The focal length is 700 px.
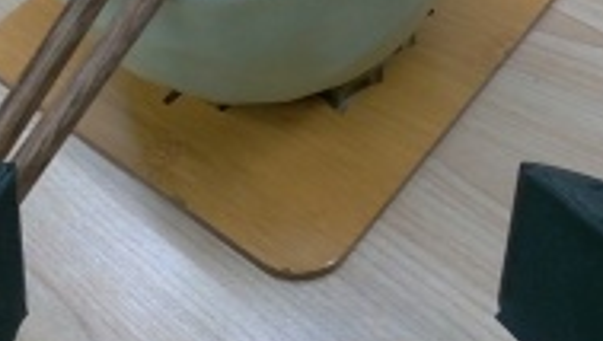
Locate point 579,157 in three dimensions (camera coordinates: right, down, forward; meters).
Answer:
(0.068, -0.003, 0.183)

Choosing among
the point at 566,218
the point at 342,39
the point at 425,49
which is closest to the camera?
the point at 566,218

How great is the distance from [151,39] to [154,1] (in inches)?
0.54

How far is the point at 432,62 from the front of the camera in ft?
0.650

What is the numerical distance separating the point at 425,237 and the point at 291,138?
43mm

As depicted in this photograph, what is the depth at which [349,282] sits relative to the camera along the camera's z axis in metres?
0.167

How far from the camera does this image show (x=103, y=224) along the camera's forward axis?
17.8 cm

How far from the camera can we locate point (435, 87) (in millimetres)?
193

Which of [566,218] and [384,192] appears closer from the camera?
[566,218]

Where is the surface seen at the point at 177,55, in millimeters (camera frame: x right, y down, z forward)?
(-27, -25, 147)

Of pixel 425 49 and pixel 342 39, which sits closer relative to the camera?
pixel 342 39

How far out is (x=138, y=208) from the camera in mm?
181

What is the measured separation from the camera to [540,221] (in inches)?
3.71

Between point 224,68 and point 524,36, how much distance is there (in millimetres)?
98

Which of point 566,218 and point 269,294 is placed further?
point 269,294

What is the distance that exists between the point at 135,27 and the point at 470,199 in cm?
9.3

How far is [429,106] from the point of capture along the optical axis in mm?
189

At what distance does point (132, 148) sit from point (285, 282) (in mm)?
58

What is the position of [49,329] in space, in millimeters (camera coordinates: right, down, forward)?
(-61, 39, 163)

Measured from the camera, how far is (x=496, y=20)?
0.205 m

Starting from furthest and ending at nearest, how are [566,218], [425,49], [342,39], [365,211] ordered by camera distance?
[425,49], [365,211], [342,39], [566,218]

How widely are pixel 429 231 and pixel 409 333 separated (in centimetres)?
2.6

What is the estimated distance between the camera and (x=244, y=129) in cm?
18.9
